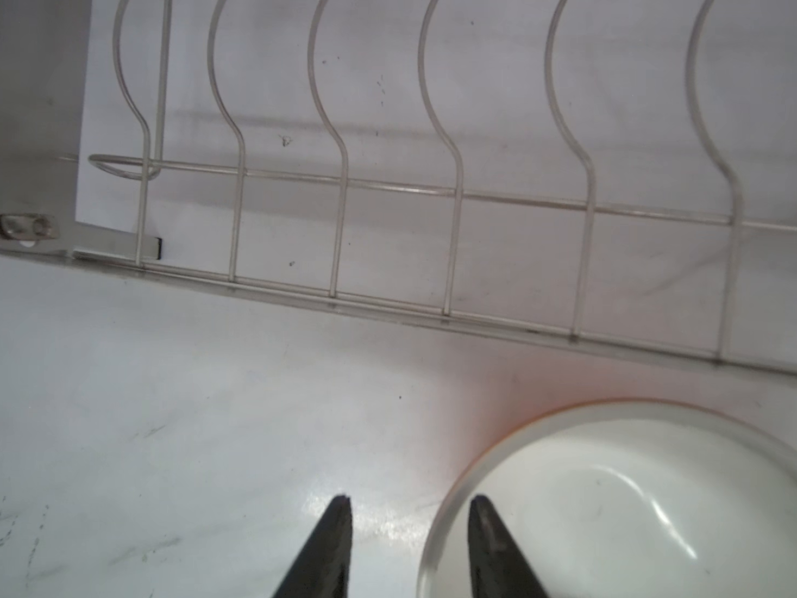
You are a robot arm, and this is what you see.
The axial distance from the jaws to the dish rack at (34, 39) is 8.4 cm.
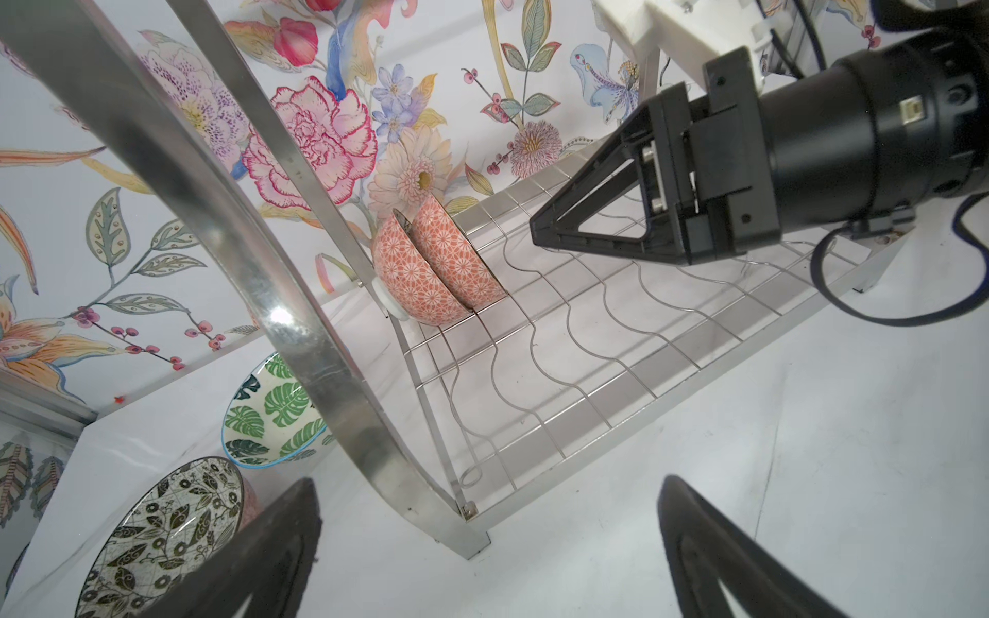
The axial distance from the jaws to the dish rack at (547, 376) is 19.0 cm.
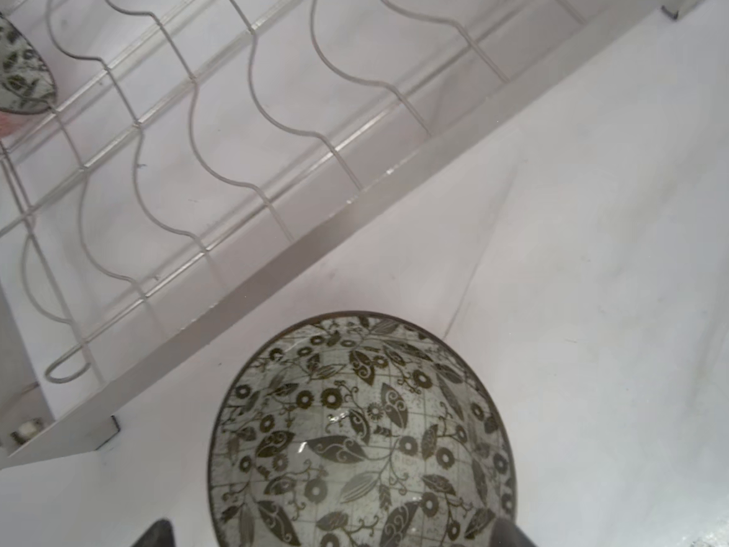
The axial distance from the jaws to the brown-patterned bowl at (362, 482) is 7.3 cm.
